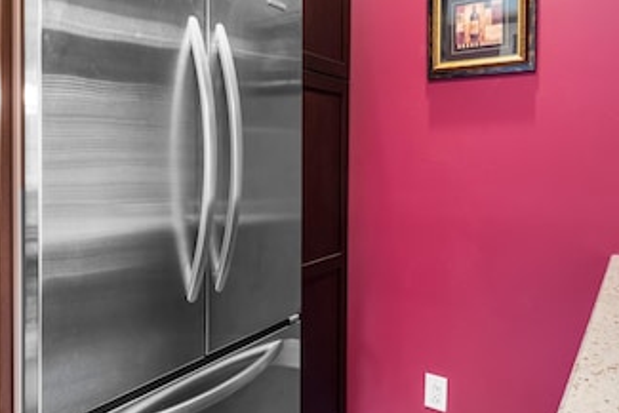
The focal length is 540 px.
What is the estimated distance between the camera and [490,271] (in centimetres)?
191

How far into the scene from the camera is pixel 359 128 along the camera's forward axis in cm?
212

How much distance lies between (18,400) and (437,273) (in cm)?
144

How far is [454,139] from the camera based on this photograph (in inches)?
76.1

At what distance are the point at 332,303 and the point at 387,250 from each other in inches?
11.4

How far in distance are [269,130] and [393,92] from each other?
72cm

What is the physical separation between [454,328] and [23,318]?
148 centimetres

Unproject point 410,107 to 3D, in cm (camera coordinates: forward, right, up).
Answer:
(200, 36, 37)

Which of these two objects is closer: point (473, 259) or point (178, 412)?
point (178, 412)

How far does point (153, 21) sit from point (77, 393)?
0.74 meters

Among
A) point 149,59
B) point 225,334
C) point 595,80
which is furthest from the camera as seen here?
point 595,80

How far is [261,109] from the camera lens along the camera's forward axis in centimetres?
144

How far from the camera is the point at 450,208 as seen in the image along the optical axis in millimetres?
1963

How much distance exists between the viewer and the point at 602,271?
5.72 feet

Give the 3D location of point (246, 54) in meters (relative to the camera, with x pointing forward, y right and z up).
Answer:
(1.36, -0.17, 0.39)

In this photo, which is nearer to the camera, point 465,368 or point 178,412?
point 178,412

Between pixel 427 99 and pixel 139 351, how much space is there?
1342 mm

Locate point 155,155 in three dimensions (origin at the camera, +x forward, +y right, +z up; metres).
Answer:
(1.09, -0.32, 0.11)

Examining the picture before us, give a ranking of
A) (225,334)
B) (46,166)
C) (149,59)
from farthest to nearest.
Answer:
1. (225,334)
2. (149,59)
3. (46,166)

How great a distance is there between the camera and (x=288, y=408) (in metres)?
1.67

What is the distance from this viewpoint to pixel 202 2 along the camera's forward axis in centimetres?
119

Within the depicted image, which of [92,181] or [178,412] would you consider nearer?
[92,181]

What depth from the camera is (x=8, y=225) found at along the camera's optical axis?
36.8 inches
